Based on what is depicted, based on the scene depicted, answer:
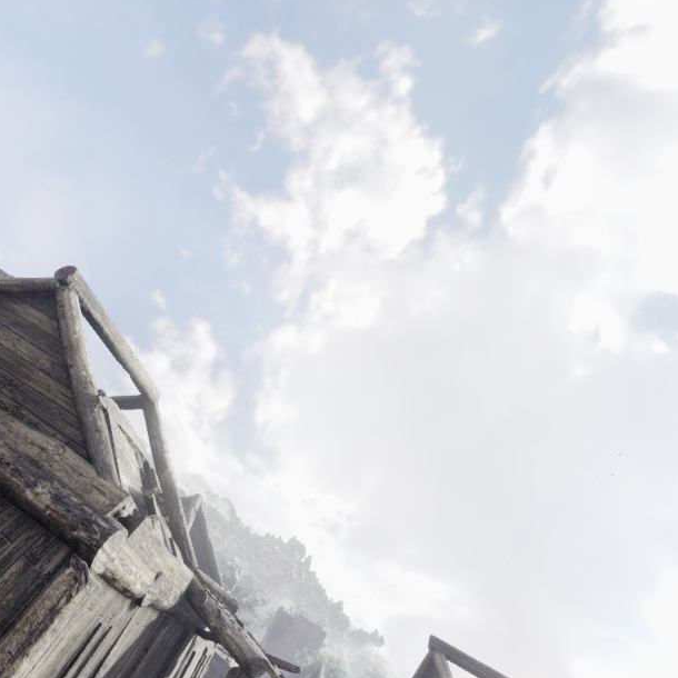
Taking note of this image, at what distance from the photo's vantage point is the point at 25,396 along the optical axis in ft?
19.8

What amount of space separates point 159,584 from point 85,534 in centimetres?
288

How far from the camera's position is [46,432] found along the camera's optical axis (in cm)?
570

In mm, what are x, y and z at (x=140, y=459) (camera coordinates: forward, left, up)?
(7517, 4221, -2547)

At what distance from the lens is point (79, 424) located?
5832mm

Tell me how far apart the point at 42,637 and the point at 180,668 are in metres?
9.76

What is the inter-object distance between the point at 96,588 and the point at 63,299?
17.9 feet

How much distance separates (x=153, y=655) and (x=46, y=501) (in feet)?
19.9

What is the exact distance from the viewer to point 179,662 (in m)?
10.8

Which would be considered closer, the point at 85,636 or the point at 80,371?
the point at 85,636

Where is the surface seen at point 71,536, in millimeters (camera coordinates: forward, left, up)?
(4645, 3507, -2576)

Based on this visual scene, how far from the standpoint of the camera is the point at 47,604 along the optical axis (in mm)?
4111

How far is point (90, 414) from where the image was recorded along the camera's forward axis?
5.90 meters

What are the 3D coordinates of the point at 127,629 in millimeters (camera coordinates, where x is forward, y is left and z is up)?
(6379, 3794, -5180)

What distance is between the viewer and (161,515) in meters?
8.12

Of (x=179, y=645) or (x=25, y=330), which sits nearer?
(x=25, y=330)

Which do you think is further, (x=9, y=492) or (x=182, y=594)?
(x=182, y=594)

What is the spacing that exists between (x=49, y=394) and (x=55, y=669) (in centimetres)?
393

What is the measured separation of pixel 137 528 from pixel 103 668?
2872 mm

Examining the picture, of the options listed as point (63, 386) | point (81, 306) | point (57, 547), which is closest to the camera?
point (57, 547)

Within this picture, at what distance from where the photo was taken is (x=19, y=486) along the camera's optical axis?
4.90 meters

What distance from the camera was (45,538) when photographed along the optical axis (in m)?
4.64

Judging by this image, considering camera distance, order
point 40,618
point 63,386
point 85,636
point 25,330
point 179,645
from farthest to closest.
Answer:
point 179,645, point 25,330, point 63,386, point 85,636, point 40,618
